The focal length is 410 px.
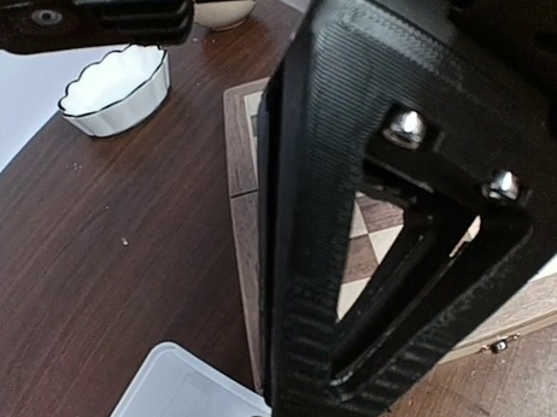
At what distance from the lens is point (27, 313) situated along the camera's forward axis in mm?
302

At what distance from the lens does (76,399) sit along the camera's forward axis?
245 mm

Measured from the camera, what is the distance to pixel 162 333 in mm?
264

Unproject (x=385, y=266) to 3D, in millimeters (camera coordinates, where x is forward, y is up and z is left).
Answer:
(104, -15, -28)

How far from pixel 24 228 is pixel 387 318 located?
409mm

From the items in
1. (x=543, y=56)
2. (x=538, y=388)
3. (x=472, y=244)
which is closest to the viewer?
(x=543, y=56)

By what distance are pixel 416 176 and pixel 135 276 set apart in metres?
0.274

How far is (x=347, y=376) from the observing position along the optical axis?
0.073 metres

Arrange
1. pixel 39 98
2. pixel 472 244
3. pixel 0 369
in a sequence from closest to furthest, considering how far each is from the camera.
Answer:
pixel 472 244
pixel 0 369
pixel 39 98

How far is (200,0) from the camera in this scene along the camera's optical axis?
0.080m

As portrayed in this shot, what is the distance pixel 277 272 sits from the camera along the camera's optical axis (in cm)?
6.6

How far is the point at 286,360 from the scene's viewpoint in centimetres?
6.6

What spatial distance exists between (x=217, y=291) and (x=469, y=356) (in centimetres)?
17.1

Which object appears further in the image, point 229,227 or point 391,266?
point 229,227

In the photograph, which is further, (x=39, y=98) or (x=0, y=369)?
(x=39, y=98)

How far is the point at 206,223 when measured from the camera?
0.315 meters

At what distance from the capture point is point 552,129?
5.8cm

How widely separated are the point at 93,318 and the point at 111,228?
8.6 centimetres

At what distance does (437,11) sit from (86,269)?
0.332m

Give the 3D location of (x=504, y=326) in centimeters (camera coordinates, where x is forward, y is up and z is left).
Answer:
(19.1, -6.4, -12.3)

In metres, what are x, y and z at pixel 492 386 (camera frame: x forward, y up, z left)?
(0.193, -0.101, -0.121)

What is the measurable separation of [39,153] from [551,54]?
53.3 cm

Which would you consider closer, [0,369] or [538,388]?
[538,388]
